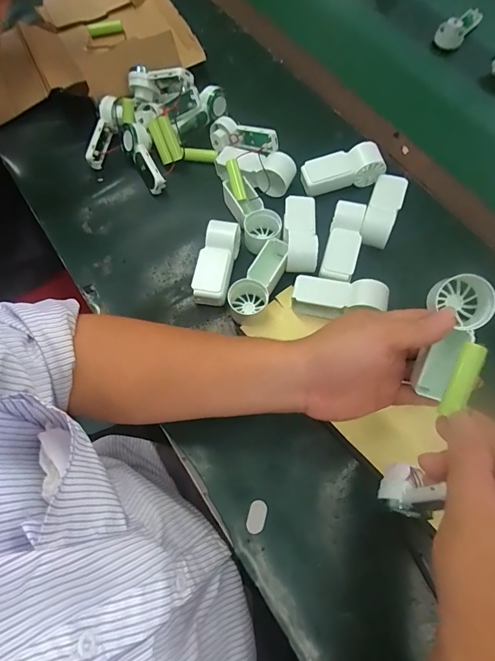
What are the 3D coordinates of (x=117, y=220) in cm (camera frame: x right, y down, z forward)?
(-15.4, -13.1, 46.8)

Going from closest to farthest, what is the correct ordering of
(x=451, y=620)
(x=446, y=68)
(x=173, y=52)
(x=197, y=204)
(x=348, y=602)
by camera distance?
(x=451, y=620) < (x=348, y=602) < (x=197, y=204) < (x=173, y=52) < (x=446, y=68)

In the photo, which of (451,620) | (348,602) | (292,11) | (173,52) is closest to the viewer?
(451,620)

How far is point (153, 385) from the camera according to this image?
30.4 centimetres

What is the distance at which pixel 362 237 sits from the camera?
41.4 centimetres

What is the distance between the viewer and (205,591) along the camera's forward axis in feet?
1.014

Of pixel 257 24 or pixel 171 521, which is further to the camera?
pixel 257 24

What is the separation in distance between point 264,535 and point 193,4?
0.748m

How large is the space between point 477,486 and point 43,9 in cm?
84.9

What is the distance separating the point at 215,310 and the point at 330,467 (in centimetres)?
18.9

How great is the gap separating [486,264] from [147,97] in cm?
45.7

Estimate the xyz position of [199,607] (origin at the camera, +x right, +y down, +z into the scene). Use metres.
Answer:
(-0.036, 0.208, 0.299)

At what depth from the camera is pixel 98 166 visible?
494 mm

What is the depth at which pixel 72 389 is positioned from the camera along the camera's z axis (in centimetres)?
30.1

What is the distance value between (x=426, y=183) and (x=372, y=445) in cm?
32.2

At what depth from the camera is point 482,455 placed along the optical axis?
21.8 cm

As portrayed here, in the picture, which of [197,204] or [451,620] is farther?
[197,204]

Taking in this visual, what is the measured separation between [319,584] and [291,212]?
0.353m

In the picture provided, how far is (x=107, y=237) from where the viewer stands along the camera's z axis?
0.462 meters

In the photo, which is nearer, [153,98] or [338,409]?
[338,409]

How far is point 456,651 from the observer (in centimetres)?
19.9

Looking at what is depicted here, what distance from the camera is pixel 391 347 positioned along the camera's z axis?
0.862 feet

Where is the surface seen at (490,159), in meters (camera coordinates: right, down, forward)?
(0.334, -0.235, 0.540)
